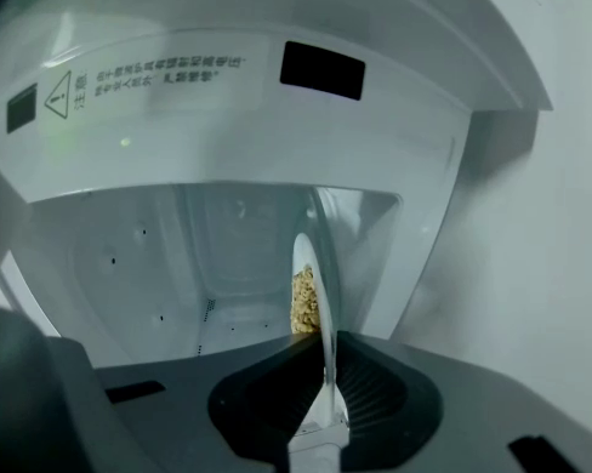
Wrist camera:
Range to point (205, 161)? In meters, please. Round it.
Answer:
0.05 meters
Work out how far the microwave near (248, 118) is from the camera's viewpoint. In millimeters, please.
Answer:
44 millimeters
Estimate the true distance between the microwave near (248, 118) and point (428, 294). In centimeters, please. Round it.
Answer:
12 centimeters
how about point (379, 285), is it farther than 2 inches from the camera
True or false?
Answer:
True
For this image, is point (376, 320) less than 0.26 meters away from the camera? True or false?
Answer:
True
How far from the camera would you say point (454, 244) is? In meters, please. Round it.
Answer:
0.07 meters
